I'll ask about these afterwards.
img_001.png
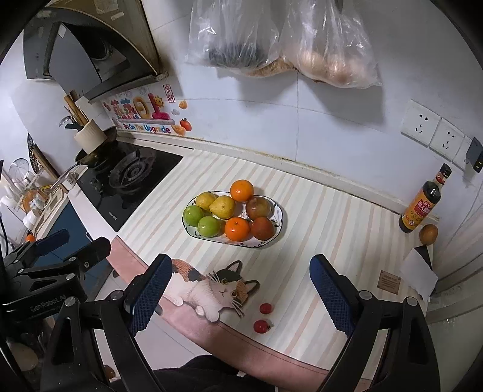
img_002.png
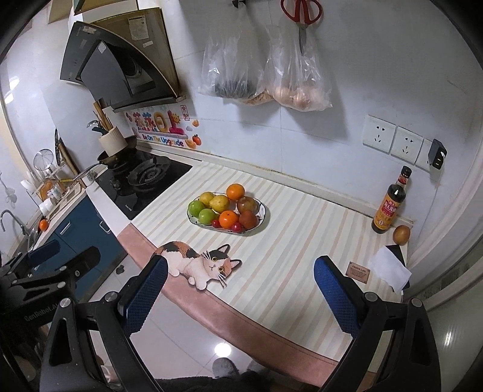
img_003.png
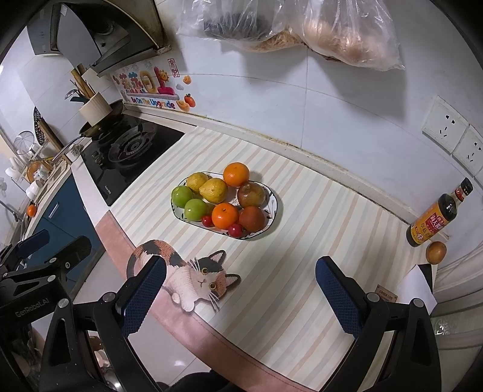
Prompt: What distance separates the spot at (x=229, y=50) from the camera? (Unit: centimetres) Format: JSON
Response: {"answer_cm": 34.8}

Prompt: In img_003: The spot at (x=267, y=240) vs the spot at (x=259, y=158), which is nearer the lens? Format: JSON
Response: {"answer": "spot at (x=267, y=240)"}

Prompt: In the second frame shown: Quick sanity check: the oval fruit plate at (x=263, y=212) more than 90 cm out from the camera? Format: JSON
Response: {"answer": false}

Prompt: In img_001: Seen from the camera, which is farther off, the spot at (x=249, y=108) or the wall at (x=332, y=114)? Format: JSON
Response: {"answer": "spot at (x=249, y=108)"}

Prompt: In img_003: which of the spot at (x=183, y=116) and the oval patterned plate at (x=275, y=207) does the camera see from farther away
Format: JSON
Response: {"answer": "spot at (x=183, y=116)"}

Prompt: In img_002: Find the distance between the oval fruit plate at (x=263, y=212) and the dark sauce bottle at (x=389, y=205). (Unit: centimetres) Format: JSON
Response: {"answer_cm": 40.6}

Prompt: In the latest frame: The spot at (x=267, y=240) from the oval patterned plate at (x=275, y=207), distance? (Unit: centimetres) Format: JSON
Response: {"answer_cm": 7.7}

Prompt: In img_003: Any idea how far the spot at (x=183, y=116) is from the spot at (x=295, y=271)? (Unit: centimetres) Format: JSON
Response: {"answer_cm": 70.9}

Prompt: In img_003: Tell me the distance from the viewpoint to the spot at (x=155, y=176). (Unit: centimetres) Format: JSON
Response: {"answer_cm": 57.8}

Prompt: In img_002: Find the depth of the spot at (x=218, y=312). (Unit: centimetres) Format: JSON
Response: {"answer_cm": 42.2}

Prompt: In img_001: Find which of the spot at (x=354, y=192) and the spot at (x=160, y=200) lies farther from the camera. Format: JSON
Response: {"answer": "spot at (x=160, y=200)"}

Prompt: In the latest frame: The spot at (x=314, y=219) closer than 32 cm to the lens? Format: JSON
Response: {"answer": false}

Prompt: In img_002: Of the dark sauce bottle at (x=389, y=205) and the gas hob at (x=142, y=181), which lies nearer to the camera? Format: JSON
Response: {"answer": "dark sauce bottle"}

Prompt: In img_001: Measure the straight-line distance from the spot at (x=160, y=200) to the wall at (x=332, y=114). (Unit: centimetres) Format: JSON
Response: {"answer_cm": 58.6}

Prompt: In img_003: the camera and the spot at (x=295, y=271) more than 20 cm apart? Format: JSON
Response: {"answer": true}

